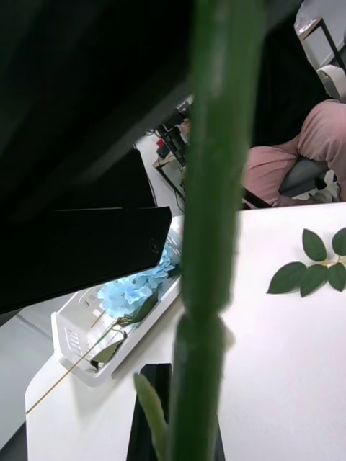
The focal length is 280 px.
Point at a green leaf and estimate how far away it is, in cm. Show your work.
Location: (313, 245)
Edge pixels: (306, 229), (319, 261)
Apparent size = √((319 − 306)² + (261 − 229)²) = 35 px
Real size ≈ 5.6 cm
Depth = focal length × real size ÷ apparent size = 280 × 5.6 ÷ 35 = 44.8 cm
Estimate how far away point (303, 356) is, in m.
0.352
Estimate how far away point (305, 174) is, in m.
1.248
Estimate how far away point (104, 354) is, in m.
0.601
